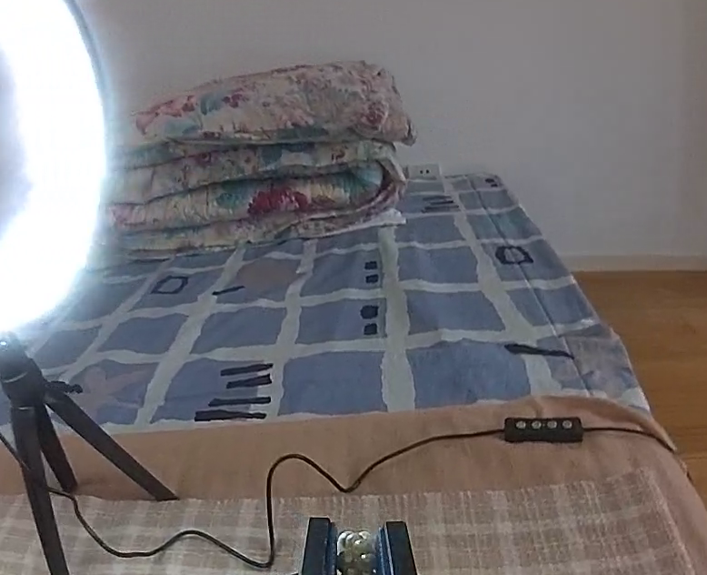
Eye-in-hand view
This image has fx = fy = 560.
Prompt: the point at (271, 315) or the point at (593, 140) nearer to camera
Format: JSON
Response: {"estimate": "point at (271, 315)"}

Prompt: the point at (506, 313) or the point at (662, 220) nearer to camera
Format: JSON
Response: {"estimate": "point at (506, 313)"}

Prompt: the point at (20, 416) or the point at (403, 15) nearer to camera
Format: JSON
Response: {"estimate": "point at (20, 416)"}

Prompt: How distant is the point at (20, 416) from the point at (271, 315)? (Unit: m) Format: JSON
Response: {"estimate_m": 0.47}

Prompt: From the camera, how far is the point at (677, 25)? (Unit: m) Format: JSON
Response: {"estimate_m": 1.25}

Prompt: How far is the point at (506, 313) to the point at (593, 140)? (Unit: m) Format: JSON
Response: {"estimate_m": 0.97}

